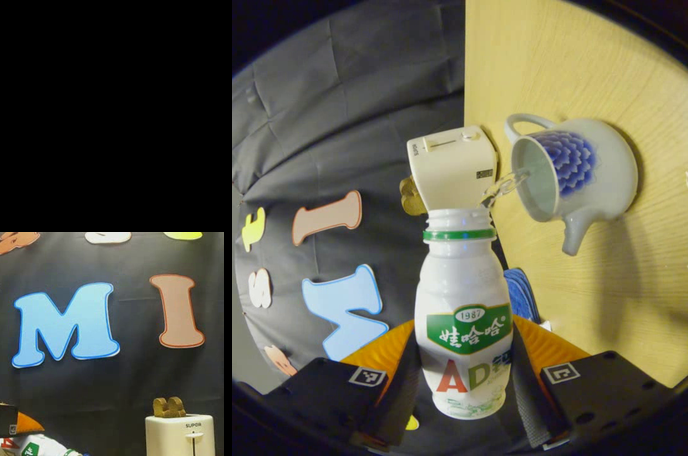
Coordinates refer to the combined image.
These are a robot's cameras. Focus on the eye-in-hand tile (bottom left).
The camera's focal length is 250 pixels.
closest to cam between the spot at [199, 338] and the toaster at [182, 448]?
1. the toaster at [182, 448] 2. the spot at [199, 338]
1. the toaster at [182, 448]
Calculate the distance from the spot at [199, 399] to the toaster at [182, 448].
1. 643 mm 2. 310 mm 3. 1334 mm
2. 310 mm
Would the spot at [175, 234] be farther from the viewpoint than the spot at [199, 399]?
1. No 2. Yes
2. Yes
